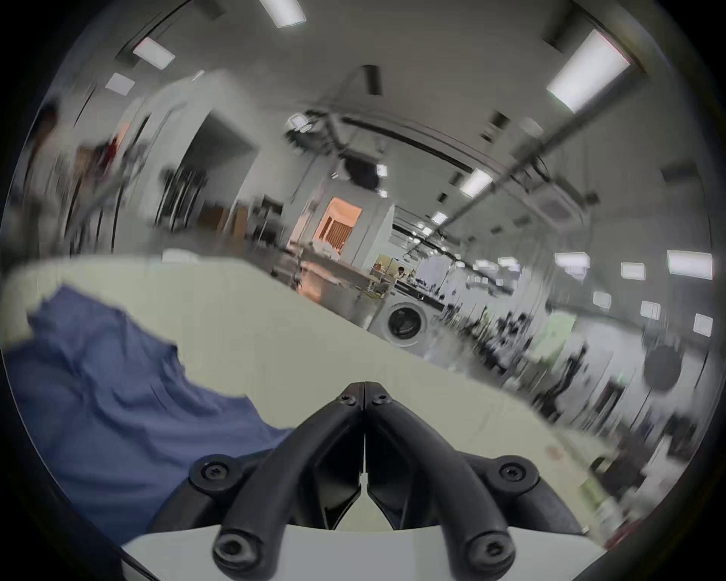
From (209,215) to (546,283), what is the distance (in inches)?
404.64

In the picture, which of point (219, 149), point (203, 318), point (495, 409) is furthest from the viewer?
point (219, 149)

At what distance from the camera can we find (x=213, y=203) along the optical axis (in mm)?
4328

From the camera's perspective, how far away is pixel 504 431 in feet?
1.904

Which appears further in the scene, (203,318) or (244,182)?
(244,182)

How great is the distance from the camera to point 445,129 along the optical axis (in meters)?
4.521

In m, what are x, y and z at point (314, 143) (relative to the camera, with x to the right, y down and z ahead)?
(-1.400, -4.211, 5.071)

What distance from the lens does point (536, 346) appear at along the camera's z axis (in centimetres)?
437.3

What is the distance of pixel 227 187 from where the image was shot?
14.079ft

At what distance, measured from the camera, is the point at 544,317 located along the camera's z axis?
18.557ft

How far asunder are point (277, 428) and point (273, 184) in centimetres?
654.0

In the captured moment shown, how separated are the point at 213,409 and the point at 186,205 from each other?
5660 mm

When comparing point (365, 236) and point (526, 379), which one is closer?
point (526, 379)

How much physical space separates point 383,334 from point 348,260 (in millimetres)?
5091

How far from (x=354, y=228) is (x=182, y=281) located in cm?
670.2

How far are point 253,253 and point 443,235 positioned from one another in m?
7.285

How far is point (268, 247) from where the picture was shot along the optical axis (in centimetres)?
558.0

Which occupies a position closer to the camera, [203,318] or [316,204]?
[203,318]

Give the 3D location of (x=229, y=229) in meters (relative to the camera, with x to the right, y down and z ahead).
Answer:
(-3.385, -1.553, 4.588)

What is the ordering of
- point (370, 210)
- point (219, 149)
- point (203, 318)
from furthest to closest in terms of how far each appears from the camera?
point (370, 210), point (219, 149), point (203, 318)

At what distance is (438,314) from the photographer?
2109 millimetres

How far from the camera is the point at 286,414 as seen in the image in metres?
0.326

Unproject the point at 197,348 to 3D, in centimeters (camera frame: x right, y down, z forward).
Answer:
(-32.9, 11.4, 33.4)
